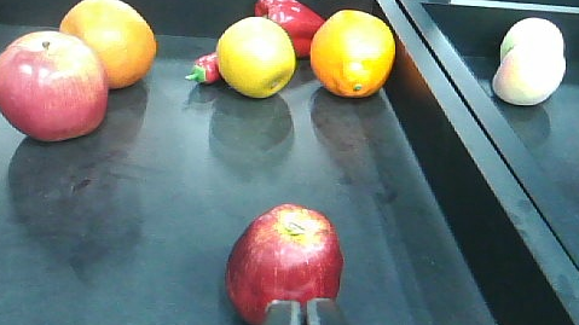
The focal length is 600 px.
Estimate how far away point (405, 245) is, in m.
0.492
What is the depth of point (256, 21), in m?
0.635
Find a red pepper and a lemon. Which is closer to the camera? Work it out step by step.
Red pepper: at (299, 21), depth ≈ 72.4 cm
Lemon: at (256, 54), depth ≈ 61.5 cm
Compare the depths: 61.5 < 72.4
Closer: lemon
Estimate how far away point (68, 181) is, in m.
0.513
